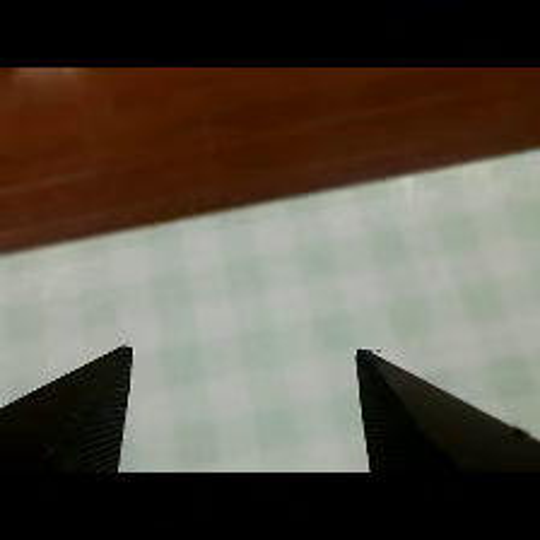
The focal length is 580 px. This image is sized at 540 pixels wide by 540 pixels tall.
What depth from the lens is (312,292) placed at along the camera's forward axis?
597 mm

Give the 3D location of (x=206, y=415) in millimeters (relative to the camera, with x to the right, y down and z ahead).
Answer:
(-44, 131, 555)

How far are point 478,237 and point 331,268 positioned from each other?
0.530 ft

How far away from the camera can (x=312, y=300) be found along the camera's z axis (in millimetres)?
594

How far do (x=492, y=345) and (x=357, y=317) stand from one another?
135 millimetres

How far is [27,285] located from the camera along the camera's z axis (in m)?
0.61

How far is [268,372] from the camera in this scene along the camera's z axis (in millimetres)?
569

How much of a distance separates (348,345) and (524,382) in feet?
0.56

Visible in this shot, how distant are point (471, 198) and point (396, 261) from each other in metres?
0.11

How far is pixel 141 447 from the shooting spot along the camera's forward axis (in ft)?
1.79

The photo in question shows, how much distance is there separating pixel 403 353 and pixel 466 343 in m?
0.06

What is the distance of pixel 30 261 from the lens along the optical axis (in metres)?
0.62

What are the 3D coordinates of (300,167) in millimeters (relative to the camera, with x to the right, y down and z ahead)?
(55, -127, 657)

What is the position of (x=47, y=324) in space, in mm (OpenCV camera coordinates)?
(-210, 46, 595)

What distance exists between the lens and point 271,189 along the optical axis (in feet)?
2.14

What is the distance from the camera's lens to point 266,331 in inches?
22.99

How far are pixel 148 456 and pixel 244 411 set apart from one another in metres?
0.10

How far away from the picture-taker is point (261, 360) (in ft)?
1.88
